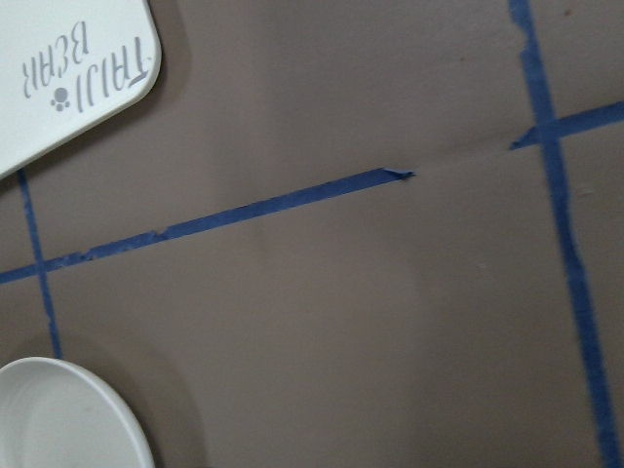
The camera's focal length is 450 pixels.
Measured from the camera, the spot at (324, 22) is 11 in away.
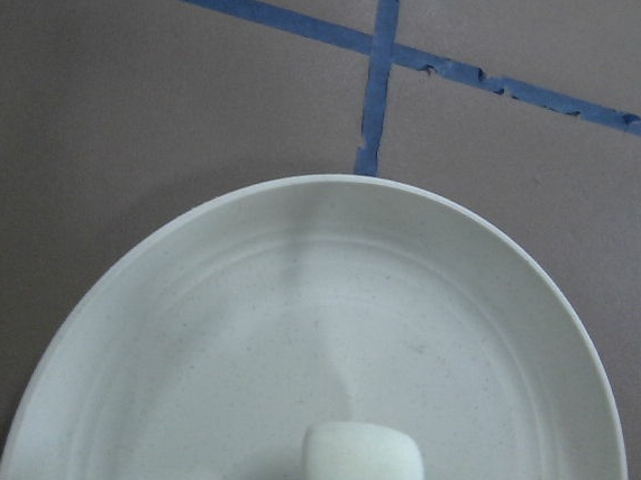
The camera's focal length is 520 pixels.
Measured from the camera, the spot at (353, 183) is 7 in away.
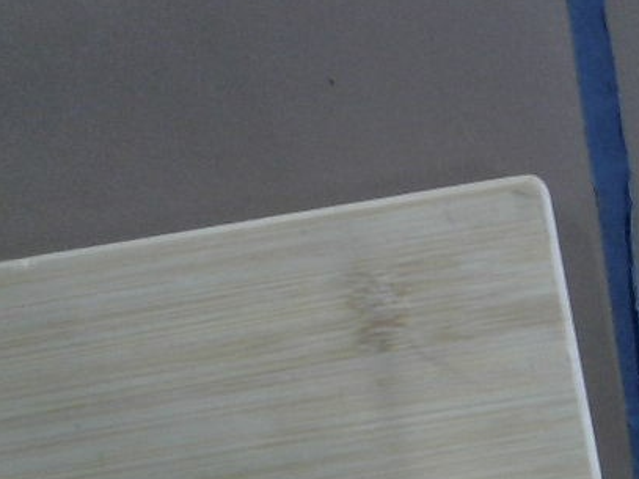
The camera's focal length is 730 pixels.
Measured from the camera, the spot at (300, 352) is 6 in away.
